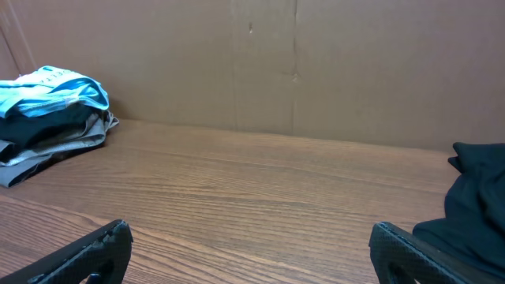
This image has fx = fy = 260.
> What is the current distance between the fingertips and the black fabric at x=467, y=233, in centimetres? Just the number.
36.6
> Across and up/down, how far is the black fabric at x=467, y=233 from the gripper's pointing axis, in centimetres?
right 27.4 / down 16.9
